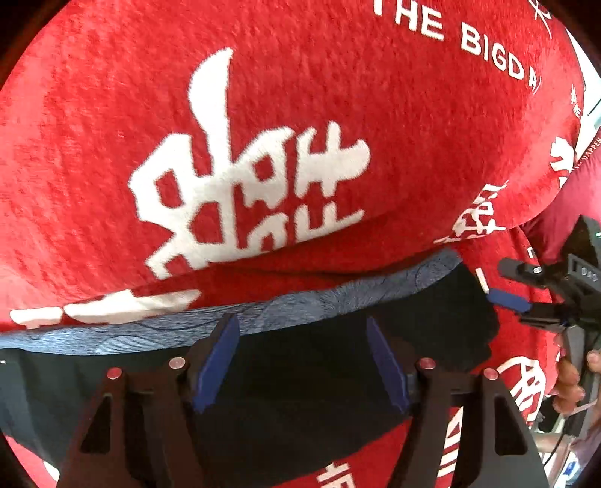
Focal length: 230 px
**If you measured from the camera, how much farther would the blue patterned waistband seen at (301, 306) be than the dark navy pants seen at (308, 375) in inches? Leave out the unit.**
1.5

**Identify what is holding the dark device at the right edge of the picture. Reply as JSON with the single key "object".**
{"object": "a person's hand"}

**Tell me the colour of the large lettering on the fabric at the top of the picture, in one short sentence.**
The lettering is white.

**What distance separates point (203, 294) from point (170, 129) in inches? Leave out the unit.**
6.6

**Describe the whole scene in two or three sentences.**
A dark piece of cloth with a grey-blue patterned band lies on bright red fabric covered in white characters. Dark gripper jaws with blue inner pads reach in from the bottom of the view. At the right edge, a hand is holding another dark gripper-like device.

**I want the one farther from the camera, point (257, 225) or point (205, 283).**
point (205, 283)

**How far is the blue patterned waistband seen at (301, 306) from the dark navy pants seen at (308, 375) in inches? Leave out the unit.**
2.8

